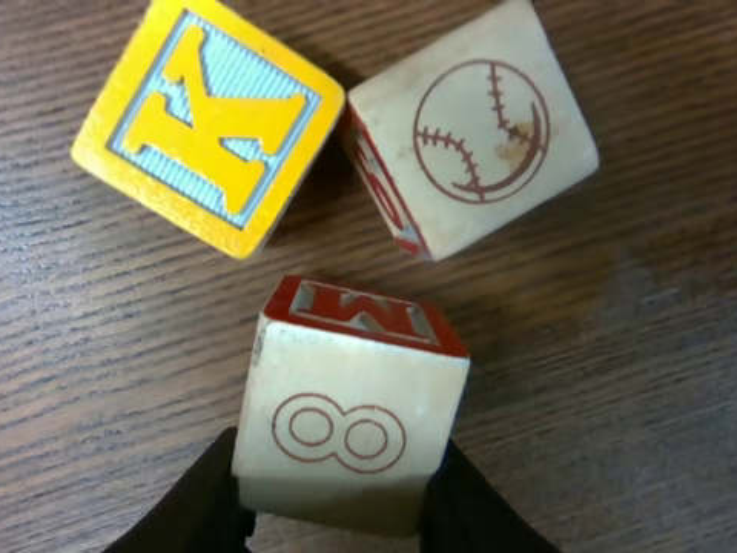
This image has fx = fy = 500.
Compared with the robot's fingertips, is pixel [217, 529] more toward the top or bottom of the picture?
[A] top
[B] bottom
[B] bottom
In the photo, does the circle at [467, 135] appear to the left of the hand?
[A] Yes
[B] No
[B] No
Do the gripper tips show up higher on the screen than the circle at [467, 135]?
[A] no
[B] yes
[A] no
